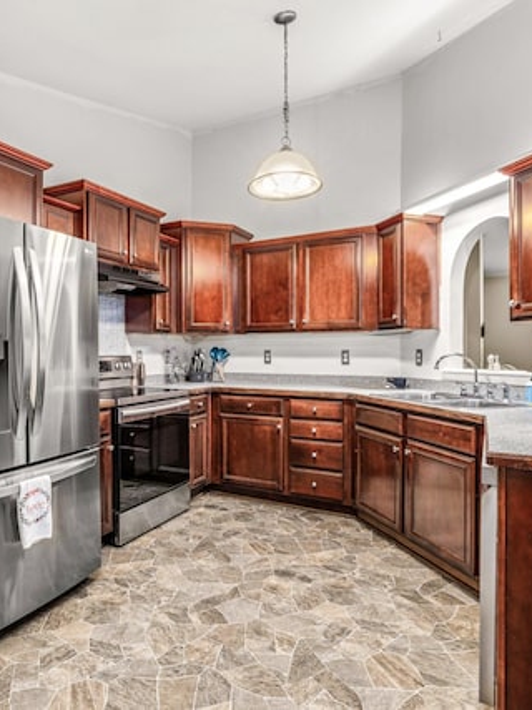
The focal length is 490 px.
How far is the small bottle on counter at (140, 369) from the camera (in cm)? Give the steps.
Edge pixels: (140, 349), (141, 388)
Actual span ~ 33.7 cm
Span in the image = sqrt((141 - 140)**2 + (388 - 349)**2) = 39 px
Depth = focal length * actual span / span in the image = 490 * 33.7 / 39 = 423.4 cm
